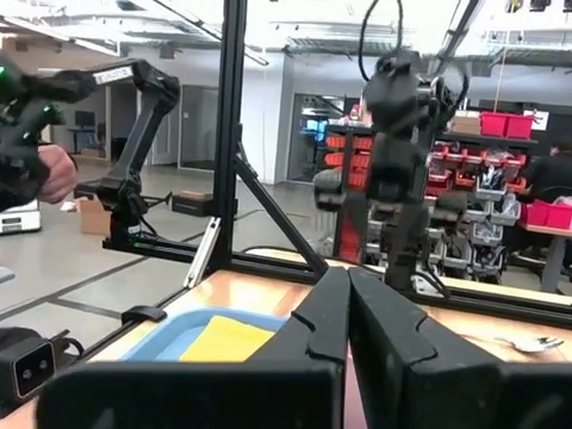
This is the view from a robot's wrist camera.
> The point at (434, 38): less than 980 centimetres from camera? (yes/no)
yes
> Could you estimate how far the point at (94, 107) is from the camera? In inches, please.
184.9 inches
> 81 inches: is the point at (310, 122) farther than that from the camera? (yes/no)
yes
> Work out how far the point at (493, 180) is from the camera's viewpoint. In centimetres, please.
202.1 centimetres
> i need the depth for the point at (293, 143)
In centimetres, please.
502.0 centimetres
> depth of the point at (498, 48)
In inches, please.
163.6 inches
